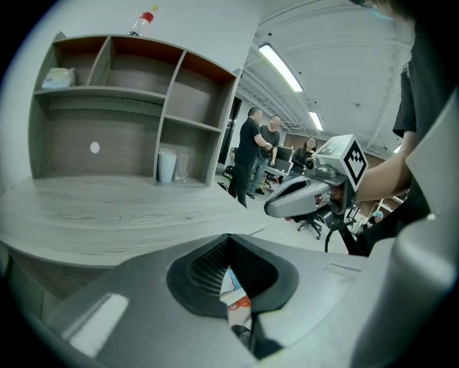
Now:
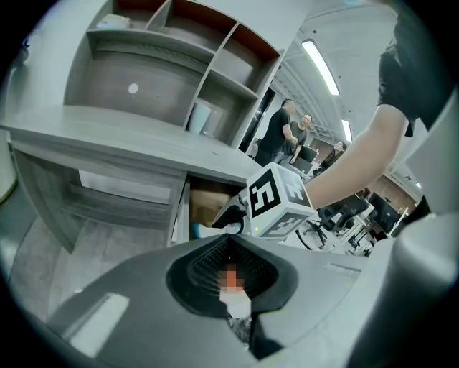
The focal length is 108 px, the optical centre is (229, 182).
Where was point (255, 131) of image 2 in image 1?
[229, 143]
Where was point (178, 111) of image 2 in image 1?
[144, 160]
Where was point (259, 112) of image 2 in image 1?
[230, 120]
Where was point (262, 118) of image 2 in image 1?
[234, 126]
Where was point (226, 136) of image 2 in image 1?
[198, 172]
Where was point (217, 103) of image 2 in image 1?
[181, 142]
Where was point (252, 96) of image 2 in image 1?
[215, 131]
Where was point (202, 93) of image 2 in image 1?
[163, 137]
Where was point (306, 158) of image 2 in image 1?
[283, 157]
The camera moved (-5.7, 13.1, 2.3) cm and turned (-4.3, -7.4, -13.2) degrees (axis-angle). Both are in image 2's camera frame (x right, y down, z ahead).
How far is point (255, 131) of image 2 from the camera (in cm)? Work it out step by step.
Match in image 1: (229, 143)
Lens distortion: small
Without the rotation = (229, 143) rotated by (4.3, 7.4, 13.2) degrees = (253, 136)
Shift in y = 136 - 131 = 5 px, too small to triangulate
Estimated depth: about 338.6 cm
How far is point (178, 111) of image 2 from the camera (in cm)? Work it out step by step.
Match in image 1: (144, 160)
Lens distortion: too large to triangulate
Estimated depth: about 44.3 cm
